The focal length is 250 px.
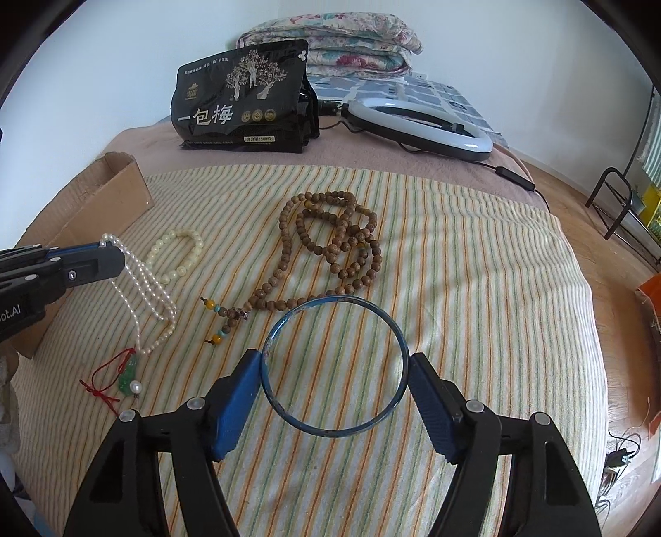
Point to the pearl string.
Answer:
[143,285]

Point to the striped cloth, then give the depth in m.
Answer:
[475, 289], 0.167 m

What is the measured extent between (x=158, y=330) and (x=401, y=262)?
0.593 feet

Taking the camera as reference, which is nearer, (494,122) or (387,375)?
(387,375)

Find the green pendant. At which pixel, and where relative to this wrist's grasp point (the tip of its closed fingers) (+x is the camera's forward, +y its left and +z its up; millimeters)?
(128, 372), offset (-3, 143, -23)

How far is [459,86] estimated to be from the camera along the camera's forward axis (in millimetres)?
949

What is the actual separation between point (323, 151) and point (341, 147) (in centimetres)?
2.8

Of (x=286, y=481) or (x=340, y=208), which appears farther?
(x=340, y=208)

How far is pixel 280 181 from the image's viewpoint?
24.0cm

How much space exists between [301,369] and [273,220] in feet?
0.412

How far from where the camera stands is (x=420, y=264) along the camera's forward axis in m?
0.179

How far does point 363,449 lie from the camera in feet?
0.369

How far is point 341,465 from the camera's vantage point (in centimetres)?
10.8

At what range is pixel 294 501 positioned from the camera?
0.095 meters

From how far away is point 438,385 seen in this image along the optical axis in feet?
0.276

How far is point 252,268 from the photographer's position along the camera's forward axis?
17.5cm

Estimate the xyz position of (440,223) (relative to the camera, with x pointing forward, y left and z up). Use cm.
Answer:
(20.3, -9.3, 5.5)

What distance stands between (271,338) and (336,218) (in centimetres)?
11.4

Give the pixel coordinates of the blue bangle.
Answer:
(336, 366)

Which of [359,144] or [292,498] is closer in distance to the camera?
[292,498]

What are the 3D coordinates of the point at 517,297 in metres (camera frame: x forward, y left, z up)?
(0.164, -0.147, -0.008)
